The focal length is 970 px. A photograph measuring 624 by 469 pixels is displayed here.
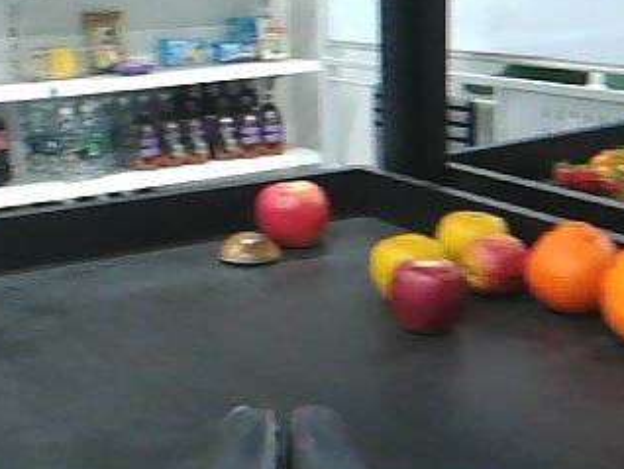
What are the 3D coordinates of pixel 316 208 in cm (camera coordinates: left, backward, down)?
(-0.5, -125.4, -3.2)

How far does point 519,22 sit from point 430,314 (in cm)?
130.7

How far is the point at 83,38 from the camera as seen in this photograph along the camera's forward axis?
308.0 centimetres

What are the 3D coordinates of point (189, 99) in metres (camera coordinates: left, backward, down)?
(0.401, -3.133, -0.438)

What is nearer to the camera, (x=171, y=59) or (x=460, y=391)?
(x=460, y=391)

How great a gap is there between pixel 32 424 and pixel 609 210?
2.398 ft

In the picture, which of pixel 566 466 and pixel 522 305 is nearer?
pixel 566 466

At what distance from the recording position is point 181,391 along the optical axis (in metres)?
0.849

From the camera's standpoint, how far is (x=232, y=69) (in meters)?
3.060

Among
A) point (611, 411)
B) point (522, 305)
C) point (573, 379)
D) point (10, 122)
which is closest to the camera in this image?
point (611, 411)

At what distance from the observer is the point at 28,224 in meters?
1.179

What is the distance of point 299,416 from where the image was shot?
0.112m

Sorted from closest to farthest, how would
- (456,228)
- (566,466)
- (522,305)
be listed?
(566,466) → (522,305) → (456,228)

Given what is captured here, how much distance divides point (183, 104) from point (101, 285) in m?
2.047

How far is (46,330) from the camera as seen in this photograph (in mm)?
993

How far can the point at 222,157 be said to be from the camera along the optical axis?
10.292 feet

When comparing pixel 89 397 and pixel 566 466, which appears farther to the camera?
pixel 89 397

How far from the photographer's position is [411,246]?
41.36 inches

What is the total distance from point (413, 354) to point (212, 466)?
2.763 ft

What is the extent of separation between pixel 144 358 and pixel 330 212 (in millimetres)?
539

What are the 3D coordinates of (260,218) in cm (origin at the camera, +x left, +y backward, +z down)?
(7.0, -126.4, -2.0)

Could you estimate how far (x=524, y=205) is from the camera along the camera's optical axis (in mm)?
1298

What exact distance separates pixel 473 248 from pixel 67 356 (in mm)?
453
